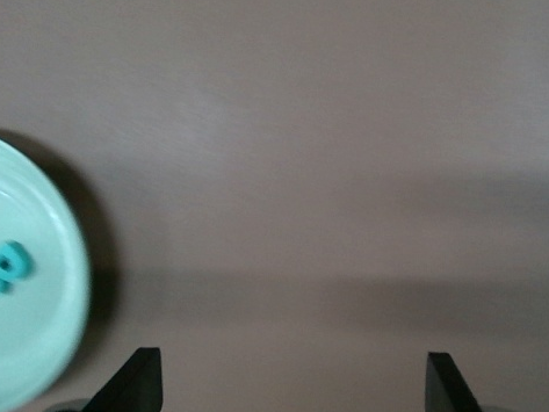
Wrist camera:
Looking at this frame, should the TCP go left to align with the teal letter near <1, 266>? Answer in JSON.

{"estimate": true}

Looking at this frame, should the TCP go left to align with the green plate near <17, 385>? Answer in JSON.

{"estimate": true}

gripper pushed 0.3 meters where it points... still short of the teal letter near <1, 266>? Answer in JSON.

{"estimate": false}

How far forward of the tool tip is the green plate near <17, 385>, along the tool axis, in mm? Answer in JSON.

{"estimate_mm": 133}

